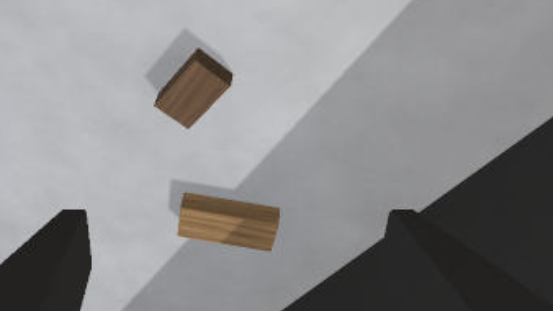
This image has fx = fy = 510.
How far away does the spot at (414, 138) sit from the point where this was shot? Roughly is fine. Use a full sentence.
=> The camera sees the spot at (414, 138) at a depth of 0.37 m.
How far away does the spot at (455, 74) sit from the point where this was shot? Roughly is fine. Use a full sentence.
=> The camera sees the spot at (455, 74) at a depth of 0.34 m.
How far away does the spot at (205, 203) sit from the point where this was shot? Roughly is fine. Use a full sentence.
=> The camera sees the spot at (205, 203) at a depth of 0.41 m.
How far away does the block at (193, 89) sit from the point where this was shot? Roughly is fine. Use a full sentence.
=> The camera sees the block at (193, 89) at a depth of 0.33 m.
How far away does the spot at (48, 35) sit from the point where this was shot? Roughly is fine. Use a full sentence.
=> The camera sees the spot at (48, 35) at a depth of 0.32 m.
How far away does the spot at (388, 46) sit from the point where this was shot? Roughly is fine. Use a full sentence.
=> The camera sees the spot at (388, 46) at a depth of 0.33 m.
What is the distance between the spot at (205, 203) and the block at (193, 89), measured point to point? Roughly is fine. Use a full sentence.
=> As the crow flies, the spot at (205, 203) to the block at (193, 89) is 0.11 m.
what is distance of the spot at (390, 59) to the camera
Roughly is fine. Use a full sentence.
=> The estimated depth of the spot at (390, 59) from the camera is 0.33 m.
